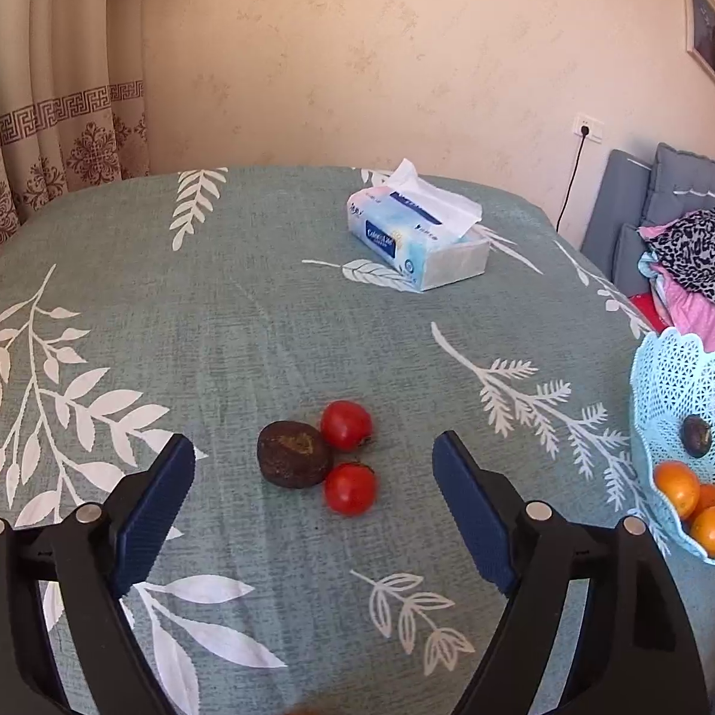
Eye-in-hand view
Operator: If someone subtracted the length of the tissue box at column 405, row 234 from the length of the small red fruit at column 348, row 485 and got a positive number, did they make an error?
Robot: yes
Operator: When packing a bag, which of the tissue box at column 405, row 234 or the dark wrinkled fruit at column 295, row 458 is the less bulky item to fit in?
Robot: the dark wrinkled fruit
